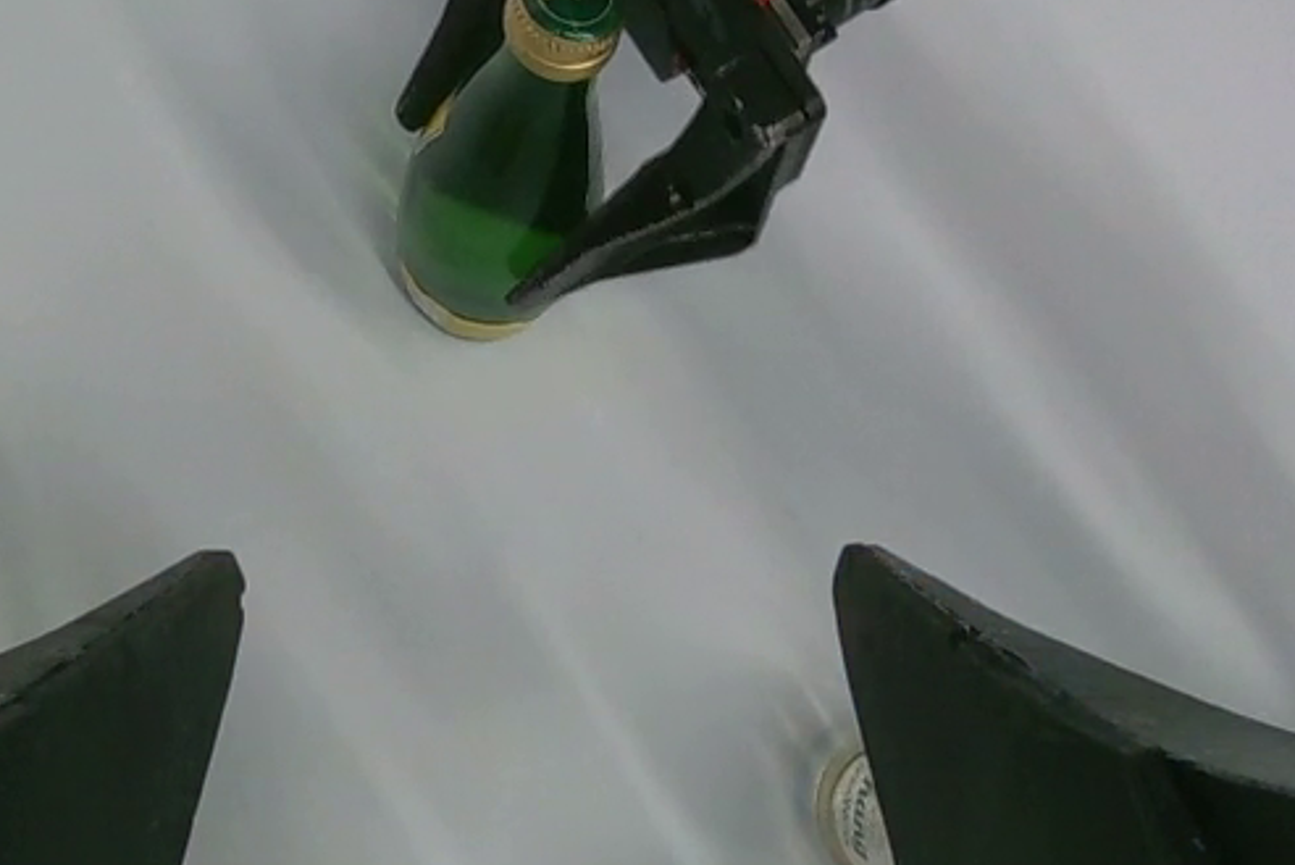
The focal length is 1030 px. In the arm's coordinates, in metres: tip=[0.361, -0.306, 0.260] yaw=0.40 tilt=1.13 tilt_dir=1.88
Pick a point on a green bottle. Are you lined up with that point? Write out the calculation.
Green bottle: at (505, 166)
Where the gripper would land if it went straight down: (423, 649)
Error right in the image ≈ 0.012 m
Error up in the image ≈ 0.128 m
Image right, in the arm's axes = (cos(yaw), sin(yaw)) = (cos(0.40), sin(0.40)) = (0.921, 0.389)
Image up, in the arm's axes = (-sin(yaw), cos(yaw)) = (-0.389, 0.921)
Move = error right × image right + error up × image up = 0.012 × (0.921, 0.389) + 0.128 × (-0.389, 0.921) = (-0.039, 0.123) m
New position = tip + move = (0.361, -0.306) + (-0.039, 0.123) = (0.322, -0.183) m
Length of the move = √((-0.039)² + 0.123²) = 0.129 m
Lined up (within 0.02 m)? 0.129 ≥ 0.02, so no
